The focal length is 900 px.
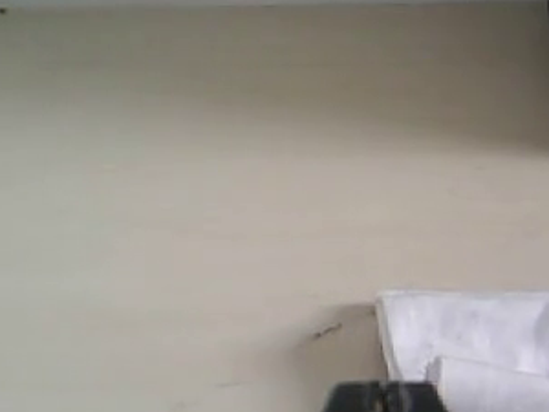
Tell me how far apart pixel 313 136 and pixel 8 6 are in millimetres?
305

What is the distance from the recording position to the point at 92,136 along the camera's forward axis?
0.542 metres

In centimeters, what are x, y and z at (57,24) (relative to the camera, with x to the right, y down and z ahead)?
(-15.5, -13.1, 67.8)

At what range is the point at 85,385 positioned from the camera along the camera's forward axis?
0.375m

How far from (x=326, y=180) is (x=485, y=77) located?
0.511 feet

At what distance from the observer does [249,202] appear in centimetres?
47.4

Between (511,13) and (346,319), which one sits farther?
(511,13)

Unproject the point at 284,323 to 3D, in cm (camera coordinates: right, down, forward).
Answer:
(0.5, 5.1, 39.4)

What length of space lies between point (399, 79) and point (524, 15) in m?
0.137

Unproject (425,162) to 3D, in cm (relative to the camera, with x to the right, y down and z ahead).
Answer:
(8.4, -2.5, 49.7)

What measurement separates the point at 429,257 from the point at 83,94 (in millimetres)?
269

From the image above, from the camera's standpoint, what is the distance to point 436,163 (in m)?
0.494

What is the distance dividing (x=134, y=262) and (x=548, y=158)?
0.760 ft

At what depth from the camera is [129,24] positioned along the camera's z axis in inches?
26.59

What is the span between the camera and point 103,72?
613 mm

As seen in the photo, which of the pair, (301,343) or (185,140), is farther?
(185,140)

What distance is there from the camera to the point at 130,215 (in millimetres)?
472

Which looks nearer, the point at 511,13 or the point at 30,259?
the point at 30,259

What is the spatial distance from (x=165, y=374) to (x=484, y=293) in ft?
0.471

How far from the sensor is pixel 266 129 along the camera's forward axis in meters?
0.539

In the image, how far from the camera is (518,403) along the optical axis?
13.56 inches
